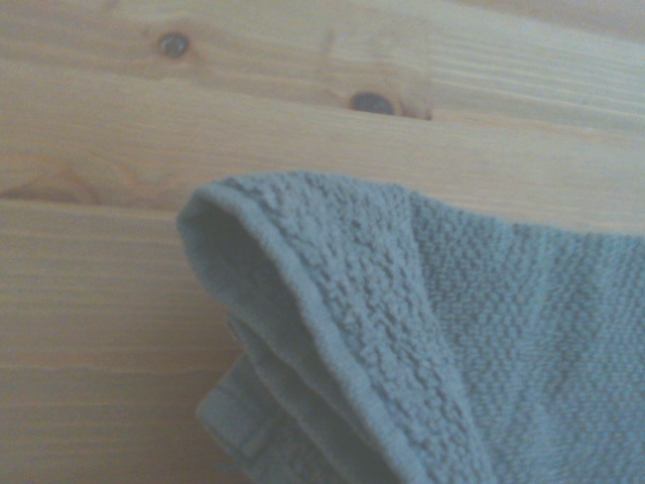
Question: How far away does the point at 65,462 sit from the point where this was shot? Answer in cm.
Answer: about 18.1 cm

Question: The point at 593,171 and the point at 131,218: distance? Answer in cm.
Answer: about 20.7 cm

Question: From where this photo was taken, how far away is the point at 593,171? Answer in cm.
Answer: about 28.5 cm

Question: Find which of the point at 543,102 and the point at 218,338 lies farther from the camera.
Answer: the point at 543,102

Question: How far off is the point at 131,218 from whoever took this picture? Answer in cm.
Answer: about 20.7 cm

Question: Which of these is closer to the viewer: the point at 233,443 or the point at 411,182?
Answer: the point at 233,443

